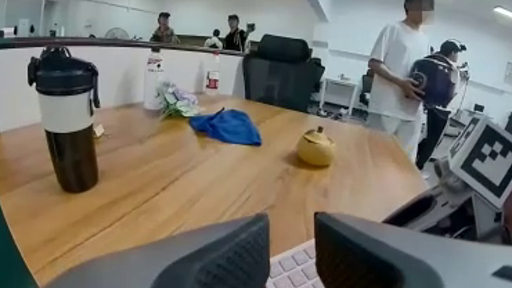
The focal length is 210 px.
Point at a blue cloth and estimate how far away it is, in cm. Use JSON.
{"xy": [229, 125], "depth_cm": 60.1}
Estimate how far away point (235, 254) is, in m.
0.078
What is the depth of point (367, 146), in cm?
69.5
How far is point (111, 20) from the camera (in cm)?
414.8
